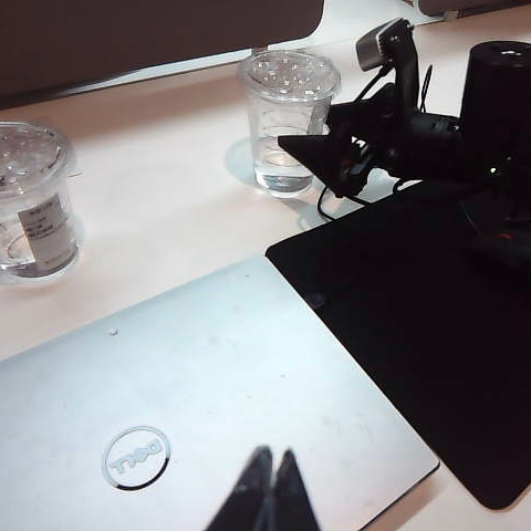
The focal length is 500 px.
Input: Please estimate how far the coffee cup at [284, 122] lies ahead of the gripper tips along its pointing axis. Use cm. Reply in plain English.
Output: For the fingertips to be even with the coffee cup at [284, 122], the arm must advance 40.9 cm.
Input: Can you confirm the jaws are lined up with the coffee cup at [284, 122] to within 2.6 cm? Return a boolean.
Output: False
